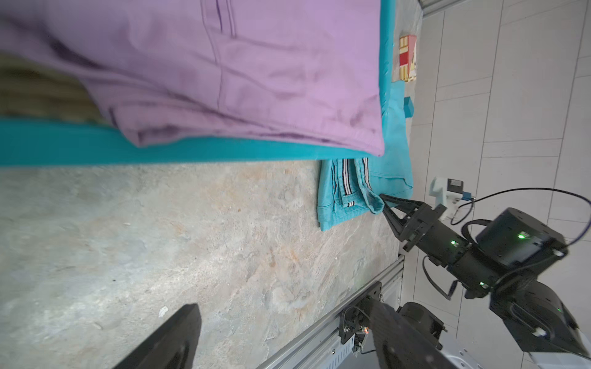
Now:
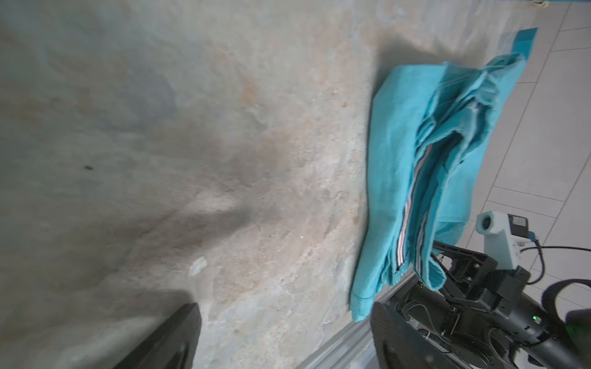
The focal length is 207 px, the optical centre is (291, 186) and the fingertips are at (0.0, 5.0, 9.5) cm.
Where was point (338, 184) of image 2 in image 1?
[248, 249]
